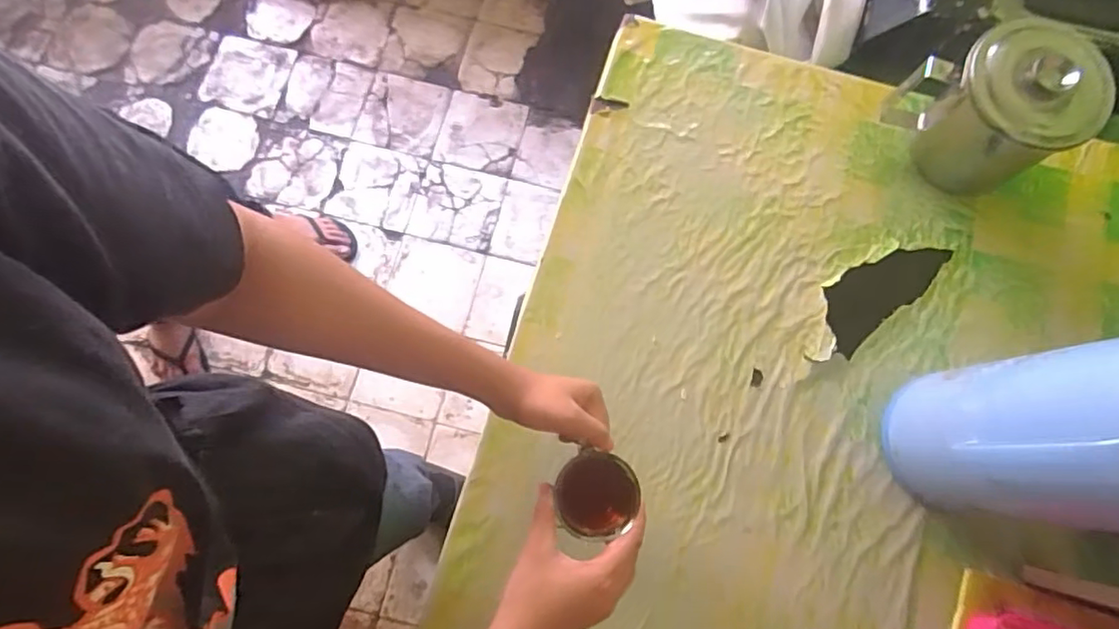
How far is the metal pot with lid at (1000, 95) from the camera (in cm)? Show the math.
Opposite edges: (910, 159), (1109, 63)
True size ≈ 22.5 cm
Size in pixels = √((1109 − 910)² + (159 − 63)²) = 221 px
Focal length ≈ 600 px
Distance from the camera = focal length × true size ÷ size in pixels = 600 × 22.5 ÷ 221 = 61.1 cm
